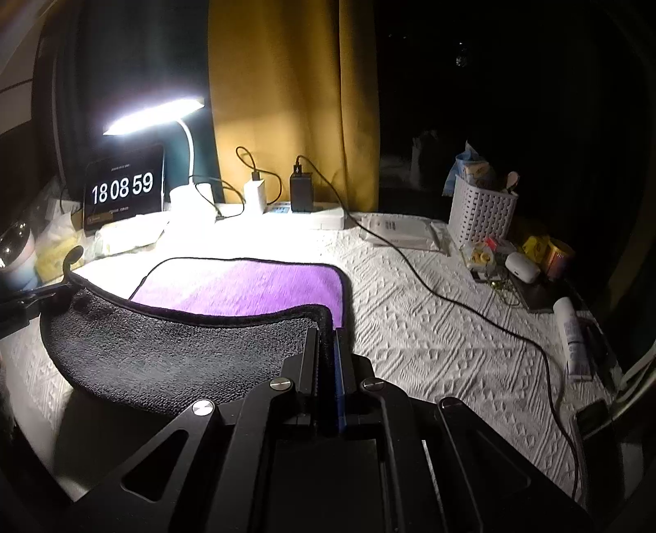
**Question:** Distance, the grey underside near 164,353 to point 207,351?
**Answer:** approximately 1.2 inches

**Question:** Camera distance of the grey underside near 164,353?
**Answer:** approximately 5.1 inches

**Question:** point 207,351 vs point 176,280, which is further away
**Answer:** point 176,280

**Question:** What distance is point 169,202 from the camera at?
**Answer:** approximately 18.9 inches

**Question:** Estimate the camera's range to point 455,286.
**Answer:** approximately 12.4 inches

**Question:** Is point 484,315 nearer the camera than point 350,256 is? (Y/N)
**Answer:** Y

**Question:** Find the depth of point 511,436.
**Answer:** approximately 5.5 inches

